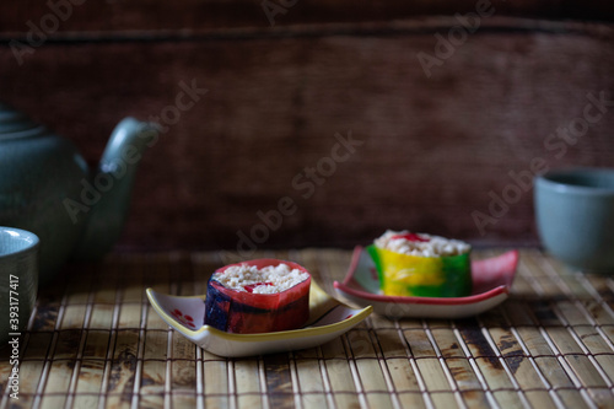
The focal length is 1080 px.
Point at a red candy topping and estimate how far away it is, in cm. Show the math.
Pixel: (410, 237)
Opposite edges: (392, 236), (427, 240)
Size in the image = √((427 - 392)² + (240 - 236)²) = 35 px
Real size ≈ 1.9 cm
Distance = focal length · real size / size in the image = 1080 · 1.9 / 35 = 58.6 cm
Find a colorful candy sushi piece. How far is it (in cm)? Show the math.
Pixel: (258, 297)
Opposite edges: (205, 302), (308, 291)
Size in the image = √((308 - 205)² + (302 - 291)²) = 104 px
Real size ≈ 4.9 cm
Distance = focal length · real size / size in the image = 1080 · 4.9 / 104 = 50.9 cm
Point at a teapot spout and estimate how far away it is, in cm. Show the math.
Pixel: (113, 187)
Opposite edges: (87, 259), (138, 120)
Size in the image = √((138 - 87)² + (259 - 120)²) = 148 px
Real size ≈ 8.3 cm
Distance = focal length · real size / size in the image = 1080 · 8.3 / 148 = 60.6 cm
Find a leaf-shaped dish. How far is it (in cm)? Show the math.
Pixel: (262, 343)
Opposite edges: (154, 308), (367, 316)
Size in the image = √((367 - 154)² + (316 - 308)²) = 213 px
Real size ≈ 10.1 cm
Distance = focal length · real size / size in the image = 1080 · 10.1 / 213 = 51.2 cm
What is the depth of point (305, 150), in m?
0.68
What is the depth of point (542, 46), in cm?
66.9
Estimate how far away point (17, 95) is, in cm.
64.6
